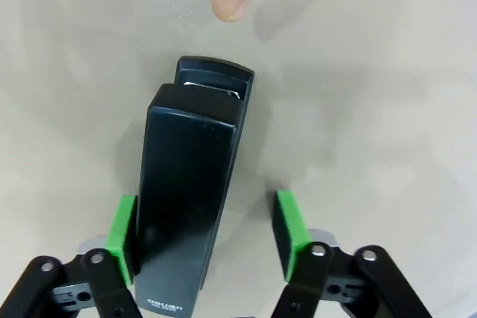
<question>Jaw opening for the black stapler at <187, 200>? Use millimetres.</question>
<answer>Close to 27 mm.</answer>
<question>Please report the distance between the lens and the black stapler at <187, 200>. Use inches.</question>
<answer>It's 4.1 in away.</answer>
